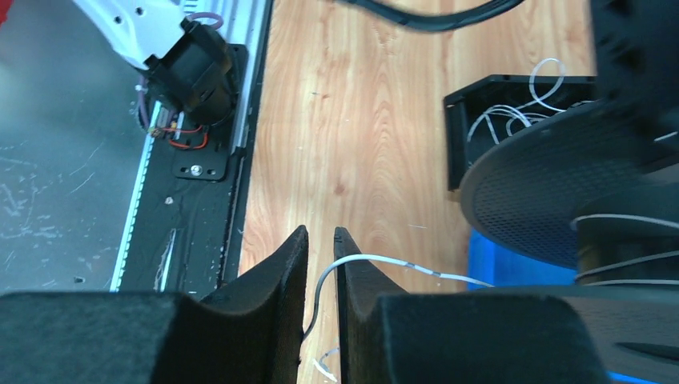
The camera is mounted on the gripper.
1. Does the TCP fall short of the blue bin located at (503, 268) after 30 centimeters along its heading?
No.
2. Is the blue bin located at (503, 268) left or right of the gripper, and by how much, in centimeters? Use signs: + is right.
20.0
